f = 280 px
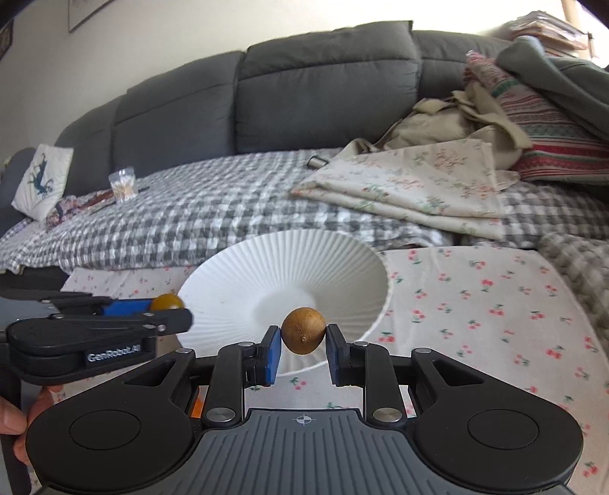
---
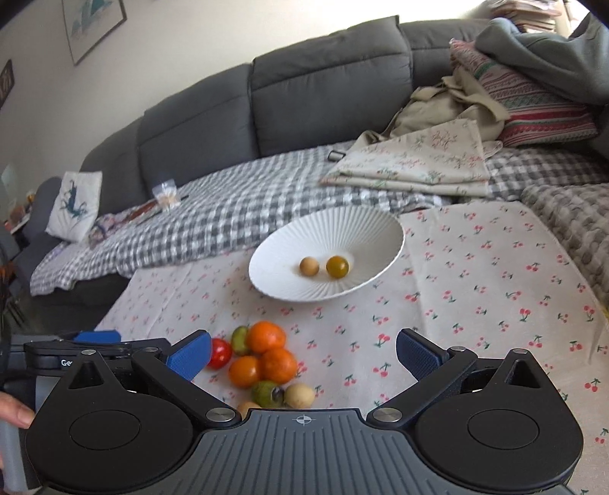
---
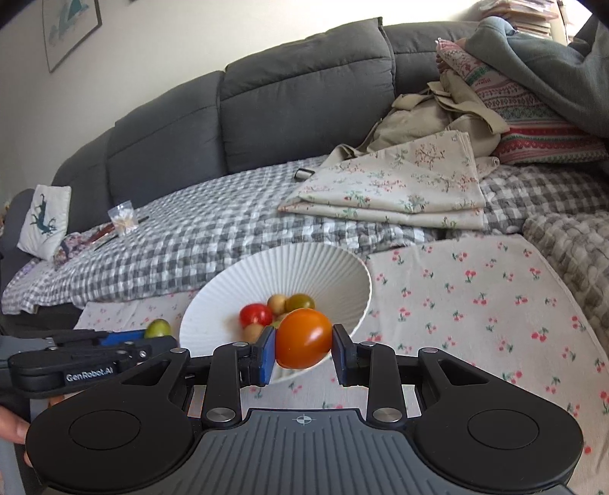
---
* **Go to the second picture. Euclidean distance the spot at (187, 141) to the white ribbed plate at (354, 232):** 91 cm.
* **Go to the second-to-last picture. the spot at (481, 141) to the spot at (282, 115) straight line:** 66 cm.
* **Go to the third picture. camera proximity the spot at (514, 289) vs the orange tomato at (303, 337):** The orange tomato at (303, 337).
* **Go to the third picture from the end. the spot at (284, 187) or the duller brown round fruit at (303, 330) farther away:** The spot at (284, 187).
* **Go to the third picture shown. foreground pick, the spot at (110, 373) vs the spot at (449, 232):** The spot at (110, 373).
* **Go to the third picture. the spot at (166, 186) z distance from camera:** 93 cm.
